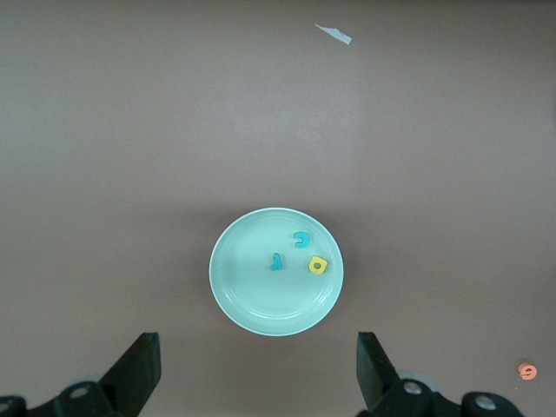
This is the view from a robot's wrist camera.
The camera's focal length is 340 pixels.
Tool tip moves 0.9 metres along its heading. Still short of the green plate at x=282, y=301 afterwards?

No.

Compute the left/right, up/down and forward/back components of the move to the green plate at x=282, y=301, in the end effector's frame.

Right 1.3 centimetres / down 10.7 centimetres / forward 34.8 centimetres.

